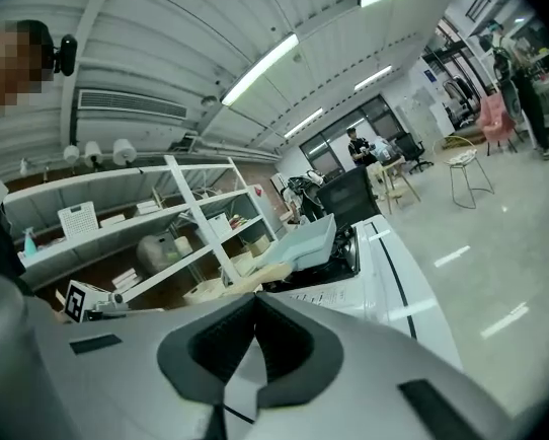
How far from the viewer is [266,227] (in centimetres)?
215.7

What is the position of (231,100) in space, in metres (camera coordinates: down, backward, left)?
(-1.510, -1.596, 0.513)

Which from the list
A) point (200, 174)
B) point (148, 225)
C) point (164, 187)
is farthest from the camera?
point (200, 174)

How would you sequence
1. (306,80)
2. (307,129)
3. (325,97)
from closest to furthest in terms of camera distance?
(306,80), (325,97), (307,129)

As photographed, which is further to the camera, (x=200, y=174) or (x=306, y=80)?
(x=306, y=80)

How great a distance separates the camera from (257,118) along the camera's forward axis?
2.92 m

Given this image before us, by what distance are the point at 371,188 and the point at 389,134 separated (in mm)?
4021

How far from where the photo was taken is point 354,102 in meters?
3.69

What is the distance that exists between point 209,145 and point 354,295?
268.6cm

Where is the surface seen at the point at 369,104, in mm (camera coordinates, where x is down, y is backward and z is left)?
(-3352, -3575, -2874)

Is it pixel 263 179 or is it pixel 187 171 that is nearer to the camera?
pixel 187 171

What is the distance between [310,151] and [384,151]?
124.57 inches

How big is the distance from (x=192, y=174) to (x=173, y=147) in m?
0.82

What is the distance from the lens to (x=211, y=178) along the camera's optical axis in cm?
204.8

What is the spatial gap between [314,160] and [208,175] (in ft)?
12.97

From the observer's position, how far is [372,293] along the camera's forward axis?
0.18 m

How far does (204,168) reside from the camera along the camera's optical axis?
5.187 feet

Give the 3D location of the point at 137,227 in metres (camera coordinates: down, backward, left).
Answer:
(0.060, -0.891, 1.021)

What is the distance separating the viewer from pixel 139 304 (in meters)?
1.00

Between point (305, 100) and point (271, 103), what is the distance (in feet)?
3.20

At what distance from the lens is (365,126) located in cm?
389.2

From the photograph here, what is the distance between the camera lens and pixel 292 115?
3285 millimetres

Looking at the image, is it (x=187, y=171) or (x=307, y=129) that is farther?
(x=307, y=129)
